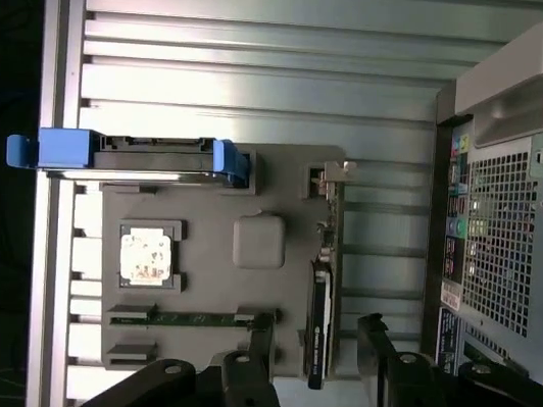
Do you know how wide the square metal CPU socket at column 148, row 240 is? 4.8 cm
